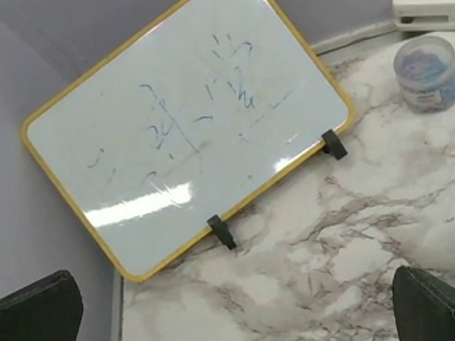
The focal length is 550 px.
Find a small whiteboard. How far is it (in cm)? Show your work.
Pixel: (187, 121)
Edge pixels: (77, 216), (305, 44)
Size in pixels = sqrt((305 - 77)^2 + (216 - 44)^2) = 286 px
True size: about 29.9 cm
Depth = focal length * true size / size in pixels = 550 * 29.9 / 286 = 57.5 cm
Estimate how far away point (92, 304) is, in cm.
61.3
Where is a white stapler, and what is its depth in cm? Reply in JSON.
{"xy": [441, 7], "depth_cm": 58.3}
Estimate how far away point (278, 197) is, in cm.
58.8
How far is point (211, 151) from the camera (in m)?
0.569
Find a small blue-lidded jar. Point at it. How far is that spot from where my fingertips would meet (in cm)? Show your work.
Where the fingertips would meet: at (235, 278), depth: about 14.9 cm
Small blue-lidded jar: at (426, 72), depth: about 52.8 cm
Forward = object depth - fingertip depth = 52.8 - 14.9 = 37.9 cm
Right of the fingertips: about 16.8 cm
Down from the fingertips: about -15.3 cm
Distance = sqrt(forward^2 + right^2 + down^2) = sqrt(37.9^2 + 16.8^2 + (-15.3)^2) = 44.2 cm
